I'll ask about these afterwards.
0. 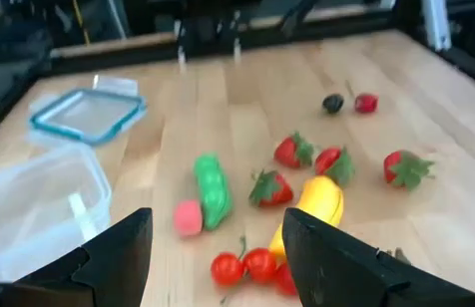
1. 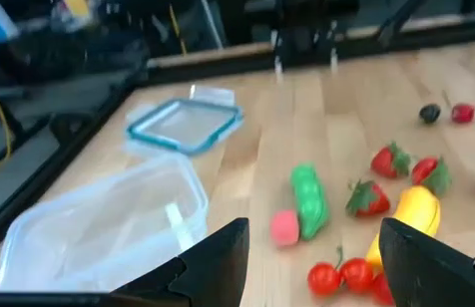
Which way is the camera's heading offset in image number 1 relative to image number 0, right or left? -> left
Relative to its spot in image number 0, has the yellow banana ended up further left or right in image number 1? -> right
